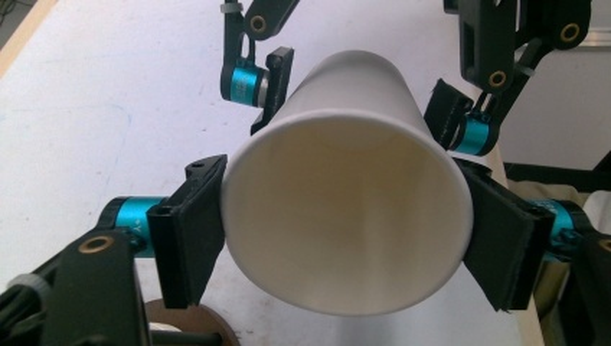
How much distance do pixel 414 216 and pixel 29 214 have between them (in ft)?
1.055

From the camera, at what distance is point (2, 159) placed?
30.4cm

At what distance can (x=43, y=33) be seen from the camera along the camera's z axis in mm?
397

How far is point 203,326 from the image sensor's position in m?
0.190

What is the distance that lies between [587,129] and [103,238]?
1129 mm

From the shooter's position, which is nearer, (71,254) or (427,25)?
(71,254)

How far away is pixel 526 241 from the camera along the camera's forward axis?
6.6 centimetres

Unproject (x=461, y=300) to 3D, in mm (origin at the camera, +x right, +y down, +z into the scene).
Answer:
(91, 75, 182)

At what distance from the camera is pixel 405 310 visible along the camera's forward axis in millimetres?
185

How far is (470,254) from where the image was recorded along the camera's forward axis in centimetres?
8.3

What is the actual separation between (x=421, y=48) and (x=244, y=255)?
0.854 feet

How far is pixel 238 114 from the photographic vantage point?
27.7cm

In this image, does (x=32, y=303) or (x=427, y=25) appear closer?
(x=32, y=303)

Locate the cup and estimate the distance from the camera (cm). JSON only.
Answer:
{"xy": [346, 209], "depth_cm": 11.3}

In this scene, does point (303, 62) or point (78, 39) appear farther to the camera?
point (78, 39)

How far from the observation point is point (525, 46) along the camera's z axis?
4.88 inches

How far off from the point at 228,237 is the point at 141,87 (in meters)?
0.289

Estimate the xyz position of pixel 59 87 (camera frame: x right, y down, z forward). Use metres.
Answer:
(-0.270, -0.094, 0.341)
